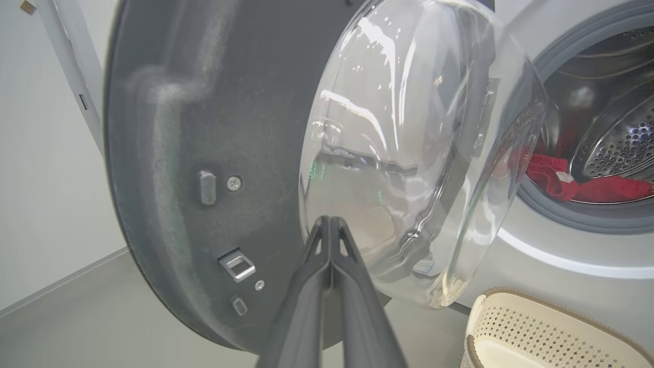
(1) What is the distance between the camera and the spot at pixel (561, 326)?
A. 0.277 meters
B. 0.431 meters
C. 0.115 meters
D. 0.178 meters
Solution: B.
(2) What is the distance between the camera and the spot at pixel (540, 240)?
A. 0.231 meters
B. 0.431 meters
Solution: B.
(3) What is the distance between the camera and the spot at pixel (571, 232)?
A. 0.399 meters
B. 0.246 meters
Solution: A.
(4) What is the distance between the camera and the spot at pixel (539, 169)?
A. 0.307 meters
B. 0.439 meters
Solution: B.
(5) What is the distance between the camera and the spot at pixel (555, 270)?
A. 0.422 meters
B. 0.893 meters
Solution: A.
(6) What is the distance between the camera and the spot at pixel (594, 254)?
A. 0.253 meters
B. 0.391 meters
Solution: B.
